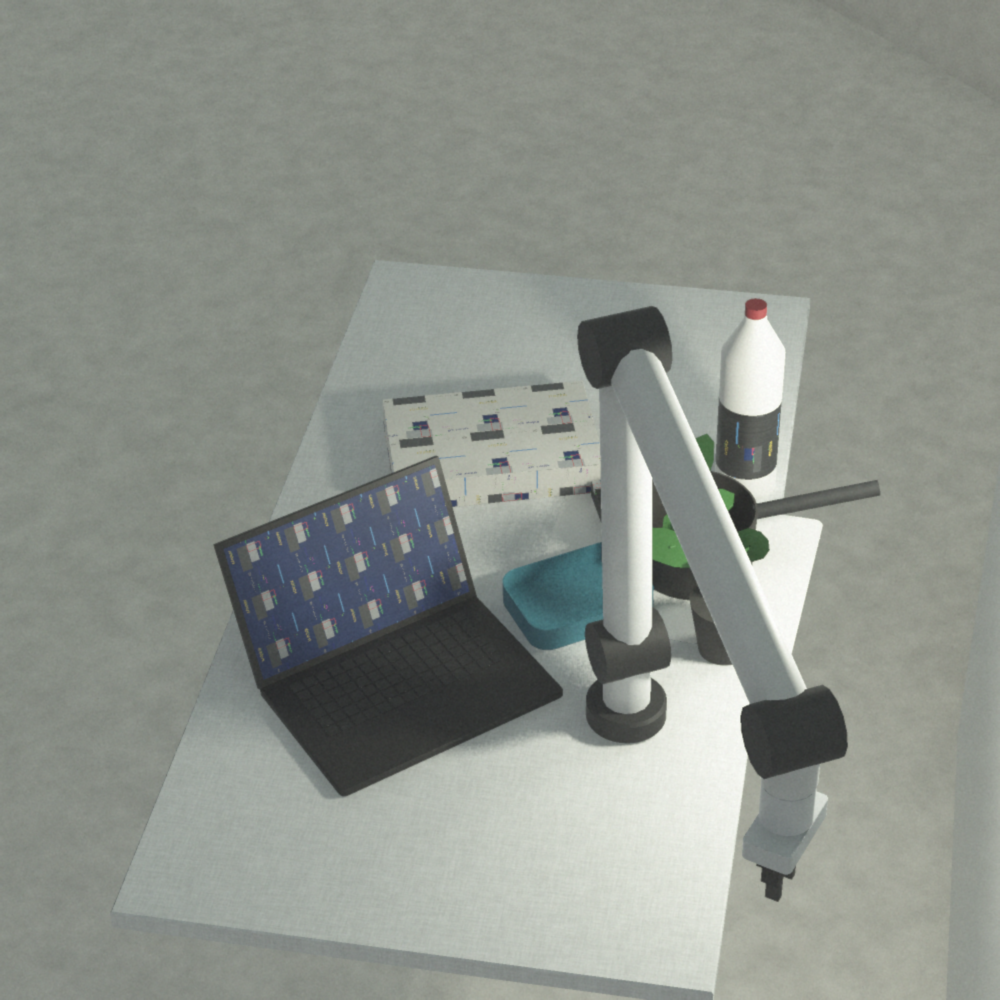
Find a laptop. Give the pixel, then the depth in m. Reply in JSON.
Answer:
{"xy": [376, 629], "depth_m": 3.049}

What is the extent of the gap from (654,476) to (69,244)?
3321 millimetres

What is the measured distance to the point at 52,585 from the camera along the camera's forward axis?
459.0 cm

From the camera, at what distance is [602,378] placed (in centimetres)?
257.7

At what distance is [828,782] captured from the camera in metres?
4.136

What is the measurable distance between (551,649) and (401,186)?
2876 millimetres

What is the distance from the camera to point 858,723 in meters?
4.250

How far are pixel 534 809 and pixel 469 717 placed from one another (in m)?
0.171

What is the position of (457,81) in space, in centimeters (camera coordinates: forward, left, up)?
(613.2, 11.4, 112.0)

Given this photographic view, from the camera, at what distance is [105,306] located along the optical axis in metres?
5.345

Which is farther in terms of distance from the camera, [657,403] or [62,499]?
[62,499]

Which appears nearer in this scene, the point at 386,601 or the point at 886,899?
the point at 386,601

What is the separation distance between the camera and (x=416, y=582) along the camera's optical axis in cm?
306.8

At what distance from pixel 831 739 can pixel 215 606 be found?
7.776 feet

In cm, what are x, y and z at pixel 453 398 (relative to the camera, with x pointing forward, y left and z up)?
(339.1, 6.9, 15.0)

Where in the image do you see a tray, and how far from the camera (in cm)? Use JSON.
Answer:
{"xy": [557, 597], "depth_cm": 312.0}

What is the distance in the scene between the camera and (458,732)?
291.4cm

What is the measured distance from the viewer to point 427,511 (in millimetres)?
3060

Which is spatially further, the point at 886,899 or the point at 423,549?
the point at 886,899
